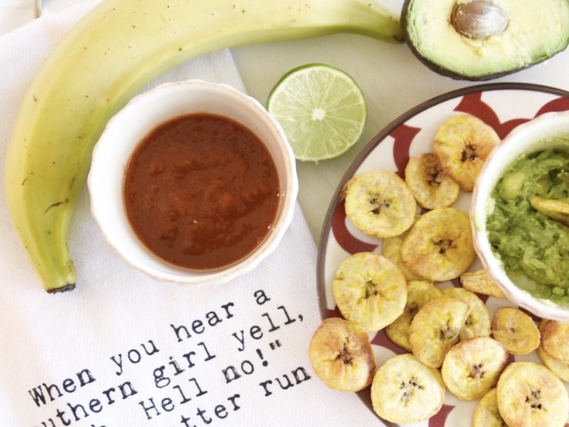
Q1. Estimate the lime half at pixel 318,110's real width, not how big it looks in the image. [cm] Roughly is fine.
A1. 5 cm

Q2. What's the actual width across the bowl of salsa at pixel 192,182 (cm)? Roughly is fine.
A2. 11 cm

Q3. Let me know whether the fried plantain slice at pixel 369,291 exceeds 2 cm in width. (Y/N)
A3. Y

